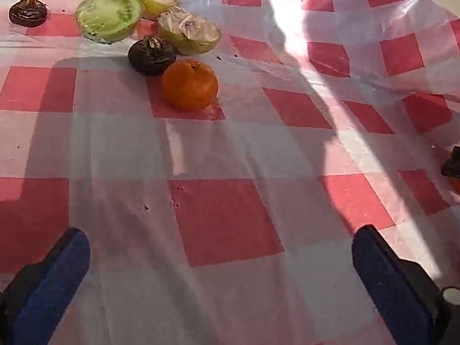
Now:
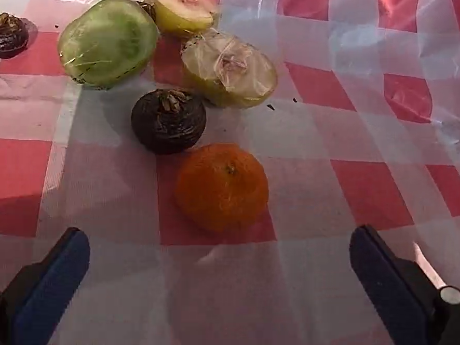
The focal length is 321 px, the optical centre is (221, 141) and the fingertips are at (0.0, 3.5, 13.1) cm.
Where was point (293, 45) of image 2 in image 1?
[234, 25]
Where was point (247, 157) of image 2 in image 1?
[202, 64]
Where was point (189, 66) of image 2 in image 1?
[163, 26]
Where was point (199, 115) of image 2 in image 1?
[172, 52]
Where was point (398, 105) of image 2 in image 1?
[320, 64]
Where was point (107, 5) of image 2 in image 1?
out of view
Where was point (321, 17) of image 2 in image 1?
[256, 4]
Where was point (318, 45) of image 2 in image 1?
[254, 25]
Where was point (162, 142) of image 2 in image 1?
[150, 66]
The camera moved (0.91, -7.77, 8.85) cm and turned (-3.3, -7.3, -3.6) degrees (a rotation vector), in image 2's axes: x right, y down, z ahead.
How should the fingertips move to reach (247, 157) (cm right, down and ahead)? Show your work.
Match in image 1: (202, 64)
Lens distortion: small
Corrected for the turn = (202, 64) rotated by (3.3, 7.3, 3.6) degrees = (249, 44)
Shift in y = 44 − 157 = -113 px
Pixels from centre = 44 − 141 = -97 px
Depth = (focal length × move down − pixels from centre × move ahead) / shift = (321 × (-7.77) − (-97) × 8.85) / (-113) = (-2494.17 − (-858.45)) / (-113) = -1635.72 / (-113) = 14.5 cm
Right of the camera = (x − centre x) × depth / focal length = (247 − 221) × 14.5 / 321 = 1.2 cm
Down from the camera = (y − centre y) × depth / focal length = (157 − 141) × 14.5 / 321 = 0.7 cm
From the fingertips = (right, down, depth) − fingertips = (1.2, 0.7, 14.5) − (0.0, 3.5, 13.1) = (1.2, -2.8, 1.4) cm
If I closed now, would that point be between the fingertips? no
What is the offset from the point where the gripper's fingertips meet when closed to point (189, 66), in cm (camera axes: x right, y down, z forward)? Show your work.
Match in image 1: (163, 26)
Lens distortion: too large to triangulate
Depth by eye ≈ 18.4 cm
Right of the camera = (x − centre x) × depth / focal length = (189 − 221) × 18.4 / 321 = -1.8 cm
Down from the camera = (y − centre y) × depth / focal length = (66 − 141) × 18.4 / 321 = -4.3 cm
From the fingertips = (right, down, depth) − fingertips = (-1.8, -4.3, 18.4) − (0.0, 3.5, 13.1) = (-1.8, -7.8, 5.3) cm
If I closed now, would that point be between the fingertips? no
